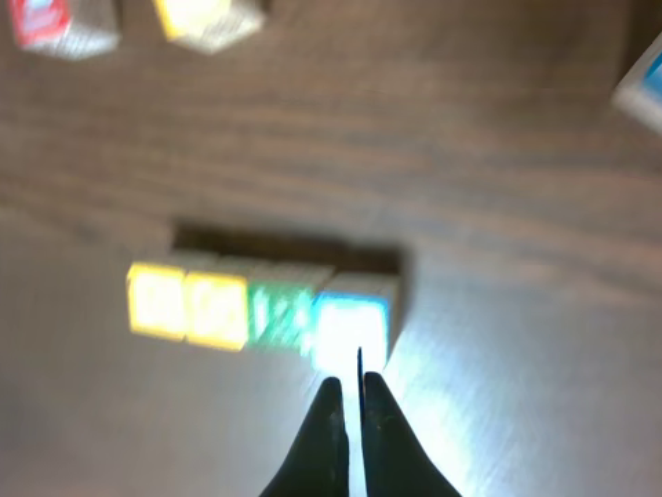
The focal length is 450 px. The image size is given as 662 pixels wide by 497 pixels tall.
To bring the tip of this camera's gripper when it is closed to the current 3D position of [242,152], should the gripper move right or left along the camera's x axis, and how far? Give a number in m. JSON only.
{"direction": "left", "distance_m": 0.043}

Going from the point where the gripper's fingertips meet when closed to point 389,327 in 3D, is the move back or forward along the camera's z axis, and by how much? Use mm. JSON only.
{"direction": "forward", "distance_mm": 83}

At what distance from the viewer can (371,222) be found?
0.196 meters

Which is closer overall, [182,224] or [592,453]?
[592,453]

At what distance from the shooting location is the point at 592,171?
166 millimetres

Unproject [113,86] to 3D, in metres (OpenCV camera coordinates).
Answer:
(-0.108, -0.081, 0.223)

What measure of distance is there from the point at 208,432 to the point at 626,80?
255mm

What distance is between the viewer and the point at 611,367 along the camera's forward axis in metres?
0.178

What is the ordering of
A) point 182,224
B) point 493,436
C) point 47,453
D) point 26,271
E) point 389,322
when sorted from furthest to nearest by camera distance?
point 47,453, point 26,271, point 182,224, point 493,436, point 389,322

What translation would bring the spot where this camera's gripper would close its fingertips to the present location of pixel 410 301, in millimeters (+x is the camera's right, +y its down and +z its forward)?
(34, -11, 104)

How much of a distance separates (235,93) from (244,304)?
95mm

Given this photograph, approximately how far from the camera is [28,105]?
0.793ft

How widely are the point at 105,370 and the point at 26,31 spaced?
18.1 centimetres

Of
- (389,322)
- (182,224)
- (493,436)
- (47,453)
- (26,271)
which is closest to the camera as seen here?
(389,322)

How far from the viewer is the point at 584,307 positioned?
6.95 inches

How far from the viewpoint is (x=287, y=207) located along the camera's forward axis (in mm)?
207

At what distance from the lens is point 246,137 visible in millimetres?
206

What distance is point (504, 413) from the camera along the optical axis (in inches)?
7.72

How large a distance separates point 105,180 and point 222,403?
5.29 inches

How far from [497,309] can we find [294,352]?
98 millimetres

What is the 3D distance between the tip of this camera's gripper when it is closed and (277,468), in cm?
17.1

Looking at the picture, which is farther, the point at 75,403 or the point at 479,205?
the point at 75,403

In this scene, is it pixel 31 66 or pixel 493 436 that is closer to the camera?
pixel 493 436

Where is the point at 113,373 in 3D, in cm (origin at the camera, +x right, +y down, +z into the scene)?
(-12.7, 7.3, 26.4)

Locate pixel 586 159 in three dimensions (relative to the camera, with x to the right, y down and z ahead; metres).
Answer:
(0.096, -0.033, 0.165)

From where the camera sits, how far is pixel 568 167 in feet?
0.551

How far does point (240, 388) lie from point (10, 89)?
0.671 ft
